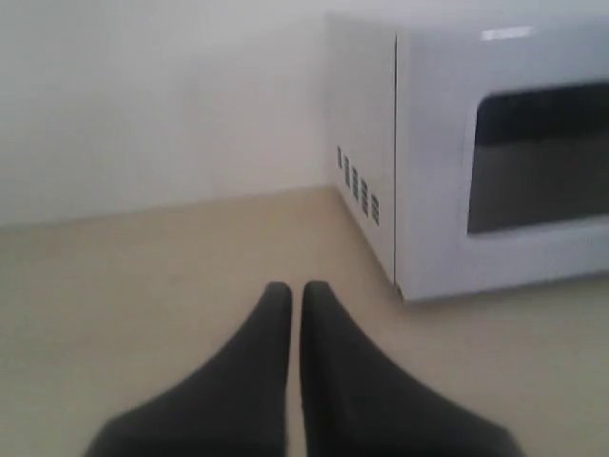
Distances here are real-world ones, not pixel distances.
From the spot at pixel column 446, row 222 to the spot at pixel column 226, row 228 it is 10.9 in.
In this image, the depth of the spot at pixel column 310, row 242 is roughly 19.5 in.
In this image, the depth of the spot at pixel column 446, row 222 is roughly 13.4 in.
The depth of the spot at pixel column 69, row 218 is 22.8 in.
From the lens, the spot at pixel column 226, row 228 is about 21.2 in away.
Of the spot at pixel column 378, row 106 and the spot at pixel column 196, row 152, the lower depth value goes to the spot at pixel column 378, row 106.
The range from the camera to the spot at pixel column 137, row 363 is 14.1 in.
